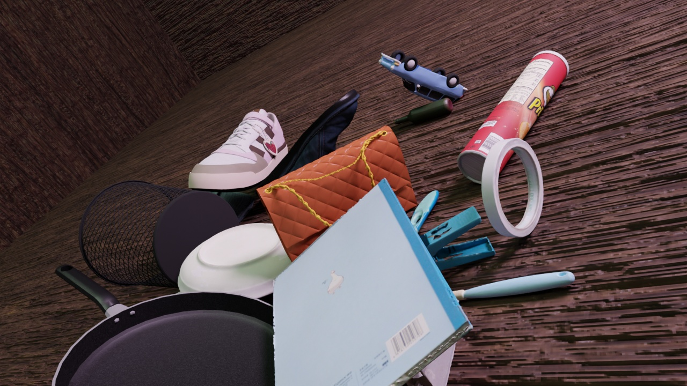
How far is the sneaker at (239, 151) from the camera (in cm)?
90.3
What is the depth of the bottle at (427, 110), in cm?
80.9
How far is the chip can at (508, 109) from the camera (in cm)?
61.5
